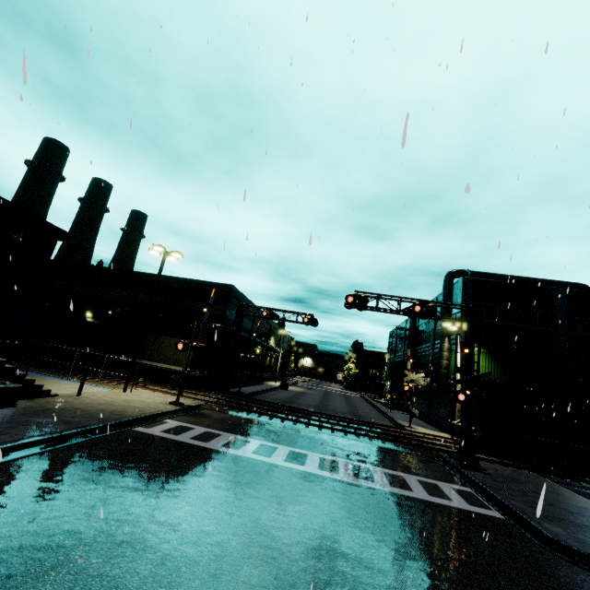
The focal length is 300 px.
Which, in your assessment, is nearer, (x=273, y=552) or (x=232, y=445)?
(x=273, y=552)

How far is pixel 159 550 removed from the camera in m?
5.53

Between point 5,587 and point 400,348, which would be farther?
point 400,348

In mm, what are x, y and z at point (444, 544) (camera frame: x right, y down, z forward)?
(3900, 6492, 7680)

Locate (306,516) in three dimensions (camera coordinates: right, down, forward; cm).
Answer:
(31, 587, 781)

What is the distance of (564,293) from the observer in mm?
27594

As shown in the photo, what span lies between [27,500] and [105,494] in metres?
1.47

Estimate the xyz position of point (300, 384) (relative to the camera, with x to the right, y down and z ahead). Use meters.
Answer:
(1.19, 21.18, 69.50)

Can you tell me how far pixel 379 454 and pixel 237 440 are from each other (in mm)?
7898

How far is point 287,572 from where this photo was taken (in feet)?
18.3

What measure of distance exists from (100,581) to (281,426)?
14786mm

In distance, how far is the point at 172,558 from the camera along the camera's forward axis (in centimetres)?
539

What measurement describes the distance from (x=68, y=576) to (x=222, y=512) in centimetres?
335

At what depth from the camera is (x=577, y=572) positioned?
7.46 metres

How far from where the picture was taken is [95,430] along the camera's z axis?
438 inches

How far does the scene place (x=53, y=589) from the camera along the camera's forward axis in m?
4.32

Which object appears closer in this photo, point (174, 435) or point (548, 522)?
point (548, 522)

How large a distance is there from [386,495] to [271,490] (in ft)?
14.0

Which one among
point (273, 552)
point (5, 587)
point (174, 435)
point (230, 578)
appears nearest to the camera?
point (5, 587)

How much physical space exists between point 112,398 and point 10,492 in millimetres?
10922

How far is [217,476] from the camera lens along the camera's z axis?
9352 millimetres

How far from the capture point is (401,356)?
173ft

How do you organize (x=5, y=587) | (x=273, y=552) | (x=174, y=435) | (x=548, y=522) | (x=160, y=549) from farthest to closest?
1. (x=174, y=435)
2. (x=548, y=522)
3. (x=273, y=552)
4. (x=160, y=549)
5. (x=5, y=587)
